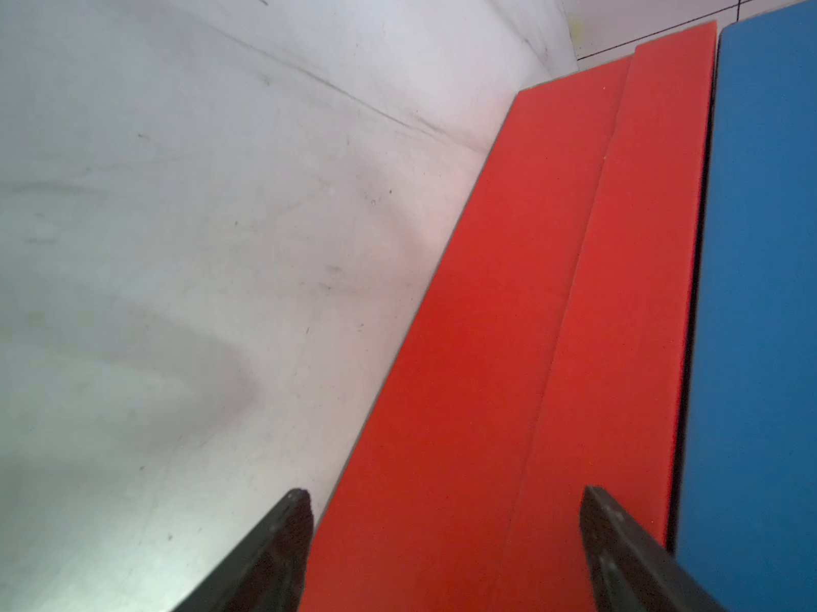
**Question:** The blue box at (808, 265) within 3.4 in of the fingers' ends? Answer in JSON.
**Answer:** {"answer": false}

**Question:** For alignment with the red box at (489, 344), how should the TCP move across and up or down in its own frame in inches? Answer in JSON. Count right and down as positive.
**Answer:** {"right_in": 1.0, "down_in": -0.2}

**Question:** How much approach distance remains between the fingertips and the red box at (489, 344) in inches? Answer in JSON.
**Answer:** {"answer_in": 2.6}

